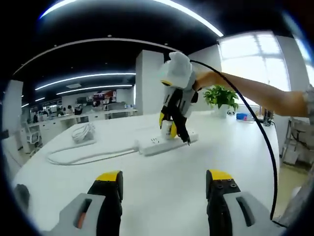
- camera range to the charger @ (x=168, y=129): 28.0 centimetres
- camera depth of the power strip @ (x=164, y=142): 27.8 centimetres
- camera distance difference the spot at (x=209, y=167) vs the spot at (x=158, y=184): 3.2 centimetres
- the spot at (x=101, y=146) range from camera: 30.4 centimetres
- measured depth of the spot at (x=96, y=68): 337.6 centimetres
